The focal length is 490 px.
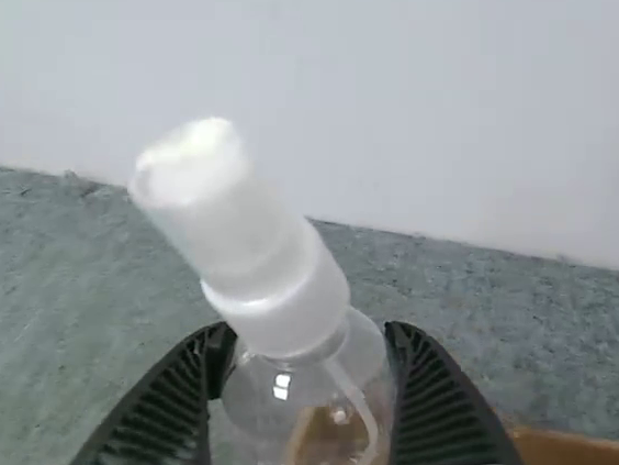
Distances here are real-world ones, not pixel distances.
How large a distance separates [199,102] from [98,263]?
13.5cm

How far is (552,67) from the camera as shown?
0.251 meters

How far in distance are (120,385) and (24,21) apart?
0.268 m

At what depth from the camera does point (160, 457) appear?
8.3 centimetres

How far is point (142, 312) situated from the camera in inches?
12.73

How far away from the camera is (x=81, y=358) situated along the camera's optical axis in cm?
30.3

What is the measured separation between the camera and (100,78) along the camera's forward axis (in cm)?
37.0

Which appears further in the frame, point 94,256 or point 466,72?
point 94,256

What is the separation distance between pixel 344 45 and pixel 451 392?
238 mm

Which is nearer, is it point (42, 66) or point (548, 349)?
point (548, 349)

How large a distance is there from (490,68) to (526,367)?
0.538ft

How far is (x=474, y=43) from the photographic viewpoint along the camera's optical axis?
25.9 centimetres

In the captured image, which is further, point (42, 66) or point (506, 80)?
point (42, 66)

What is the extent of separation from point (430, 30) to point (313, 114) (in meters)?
0.092

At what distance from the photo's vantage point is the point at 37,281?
0.357m

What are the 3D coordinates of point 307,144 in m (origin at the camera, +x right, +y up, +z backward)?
(-0.001, 0.060, -0.339)

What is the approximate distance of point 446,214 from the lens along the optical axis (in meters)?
0.340

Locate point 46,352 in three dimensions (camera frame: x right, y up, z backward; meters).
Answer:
(-0.160, -0.073, -0.310)

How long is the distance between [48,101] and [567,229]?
15.60 inches

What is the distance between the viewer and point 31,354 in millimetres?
311

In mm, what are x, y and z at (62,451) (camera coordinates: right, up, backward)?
(-127, -113, -261)
